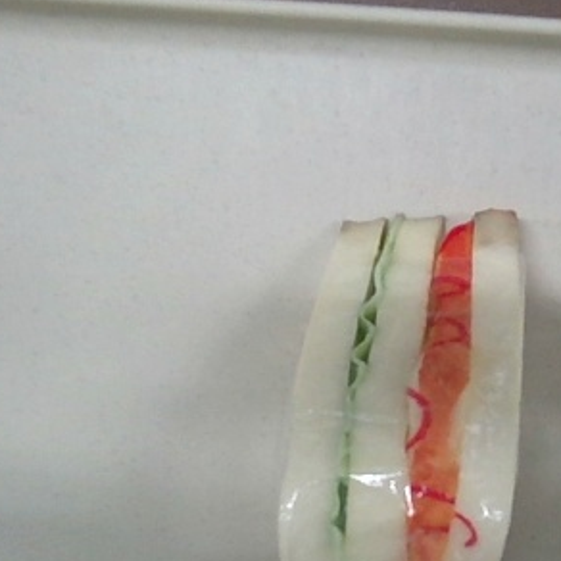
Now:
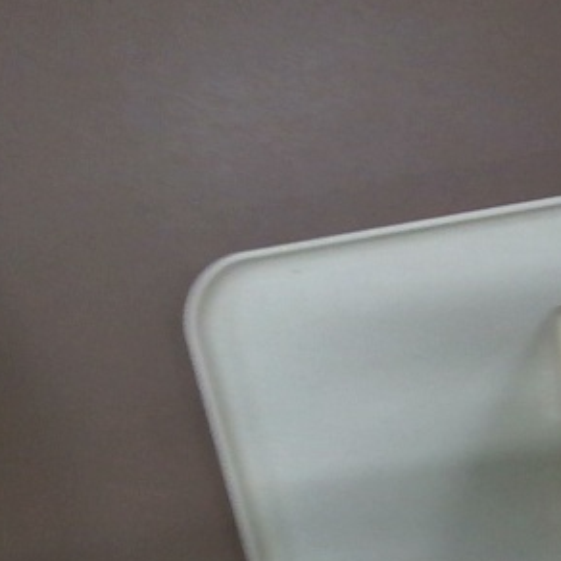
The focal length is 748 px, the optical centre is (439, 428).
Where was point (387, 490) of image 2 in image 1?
[21, 466]
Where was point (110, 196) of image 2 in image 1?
out of view
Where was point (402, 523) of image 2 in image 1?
[41, 525]
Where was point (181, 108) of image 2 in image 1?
out of view
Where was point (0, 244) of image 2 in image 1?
out of view
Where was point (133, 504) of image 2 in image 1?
out of view
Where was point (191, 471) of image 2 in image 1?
out of view
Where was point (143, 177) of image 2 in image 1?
out of view
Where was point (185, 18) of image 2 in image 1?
out of view
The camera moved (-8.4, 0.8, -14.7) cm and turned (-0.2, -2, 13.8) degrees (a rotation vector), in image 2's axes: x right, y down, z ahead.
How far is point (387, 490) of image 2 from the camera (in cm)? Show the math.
Same point in image 1: (21, 466)
Lens distortion: small
Corrected for the turn = (21, 466) rotated by (0.2, 2, -13.8) degrees = (75, 556)
Parallax in x = 75 - 387 = -312 px
Pixels from centre = 75 - 439 = -364 px
Depth = (focal length · move right - pixels from centre · move ahead) / parallax = (748 · (-8.4) - (-364) · (-14.7)) / (-312) = (-6283.2 - 5350.8) / (-312) = -11634 / (-312) = 37.3 cm
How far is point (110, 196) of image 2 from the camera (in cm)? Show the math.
Same point in image 1: out of view, so can't triangulate
Depth by eye ≈ 32.9 cm
